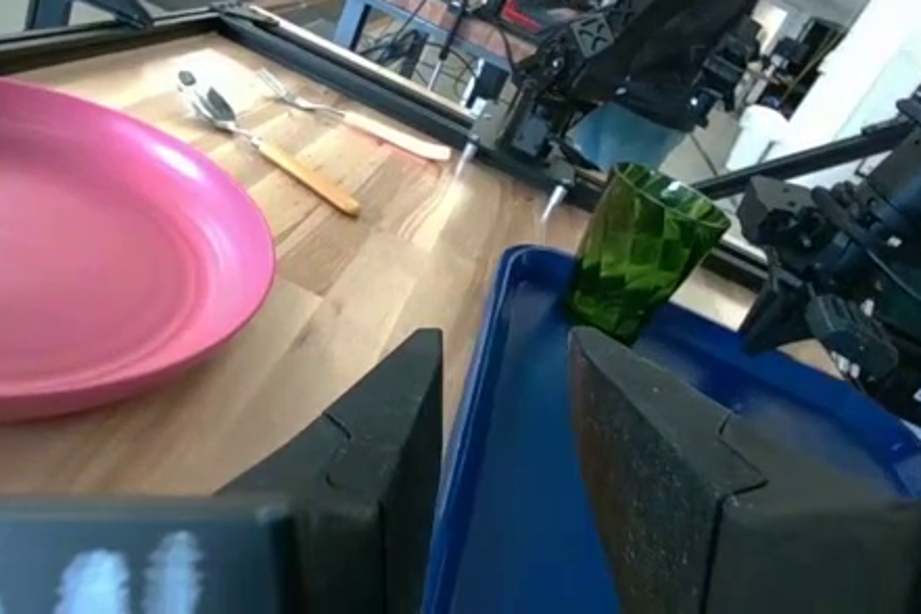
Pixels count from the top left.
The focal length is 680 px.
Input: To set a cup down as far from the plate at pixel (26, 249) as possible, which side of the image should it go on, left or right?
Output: right
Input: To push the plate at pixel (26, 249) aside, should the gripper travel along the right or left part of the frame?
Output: left
